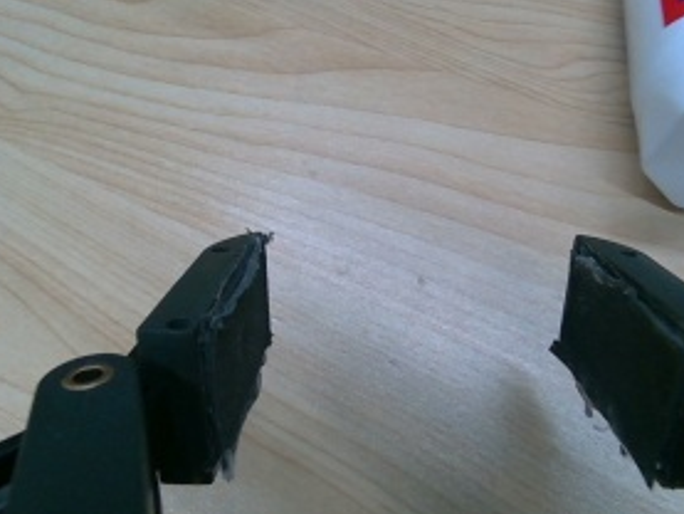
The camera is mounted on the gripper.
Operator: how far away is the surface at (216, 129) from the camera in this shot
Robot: About 16.9 cm from the camera.
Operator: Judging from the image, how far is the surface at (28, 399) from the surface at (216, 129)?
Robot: About 9.0 cm, straight-line.
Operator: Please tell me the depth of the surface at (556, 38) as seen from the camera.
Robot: Roughly 17.5 cm from the viewpoint.
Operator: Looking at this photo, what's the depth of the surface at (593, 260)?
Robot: Roughly 8.7 cm from the viewpoint.
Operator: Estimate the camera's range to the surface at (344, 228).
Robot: Somewhere near 14.5 cm.
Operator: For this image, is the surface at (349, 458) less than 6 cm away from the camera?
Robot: No.
